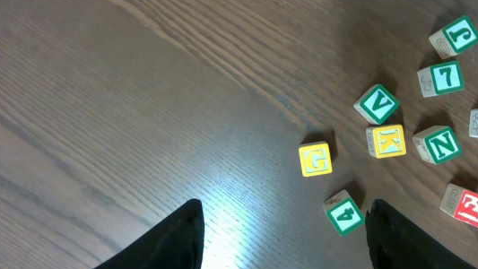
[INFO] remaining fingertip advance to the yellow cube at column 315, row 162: 17.1cm.
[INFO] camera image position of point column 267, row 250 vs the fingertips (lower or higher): Lower.
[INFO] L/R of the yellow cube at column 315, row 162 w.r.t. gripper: Right.
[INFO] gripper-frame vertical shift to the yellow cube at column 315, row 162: 10.1cm down.
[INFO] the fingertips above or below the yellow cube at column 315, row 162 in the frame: Below.
